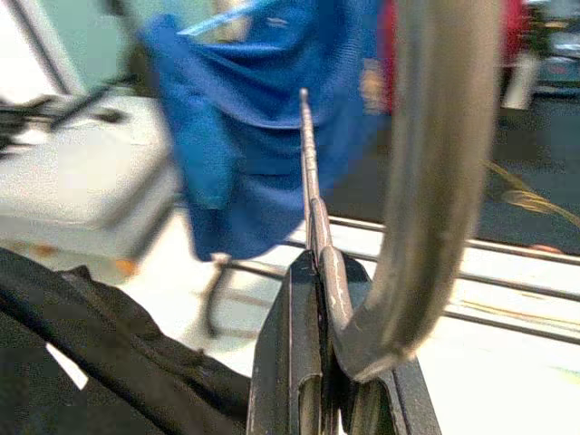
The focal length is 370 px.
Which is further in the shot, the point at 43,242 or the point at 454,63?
the point at 43,242

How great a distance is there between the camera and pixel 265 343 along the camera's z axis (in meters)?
0.072

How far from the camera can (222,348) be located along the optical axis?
0.861 meters

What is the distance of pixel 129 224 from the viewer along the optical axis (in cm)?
93.4

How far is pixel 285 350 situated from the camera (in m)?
0.067

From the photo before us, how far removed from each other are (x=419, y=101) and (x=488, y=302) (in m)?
0.988

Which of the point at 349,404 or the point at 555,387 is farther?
the point at 555,387

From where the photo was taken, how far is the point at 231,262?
0.927 m

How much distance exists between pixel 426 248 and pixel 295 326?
0.095ft

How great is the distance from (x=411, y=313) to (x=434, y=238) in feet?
0.039

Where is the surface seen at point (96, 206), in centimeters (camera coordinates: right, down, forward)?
(-42.6, -1.7, 82.3)

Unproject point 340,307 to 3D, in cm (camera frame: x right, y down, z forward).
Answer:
(0.9, 1.7, 6.9)

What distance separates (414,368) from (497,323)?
37.34 inches

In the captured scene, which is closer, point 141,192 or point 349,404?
point 349,404

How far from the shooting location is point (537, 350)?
815 mm

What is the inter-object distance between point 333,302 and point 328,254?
0.056ft

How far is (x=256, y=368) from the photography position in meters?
0.069

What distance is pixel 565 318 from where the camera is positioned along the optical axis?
0.853 m

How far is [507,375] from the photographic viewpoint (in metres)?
0.785

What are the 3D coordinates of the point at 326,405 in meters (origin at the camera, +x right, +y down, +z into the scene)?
(0.007, 0.035, 0.067)

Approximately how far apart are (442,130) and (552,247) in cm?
115.1
